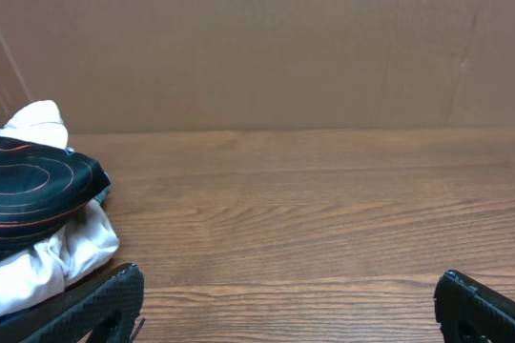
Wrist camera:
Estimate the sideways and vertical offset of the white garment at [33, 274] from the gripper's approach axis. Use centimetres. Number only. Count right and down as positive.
[-19.7, 10.2]
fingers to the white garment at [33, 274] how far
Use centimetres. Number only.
24.5
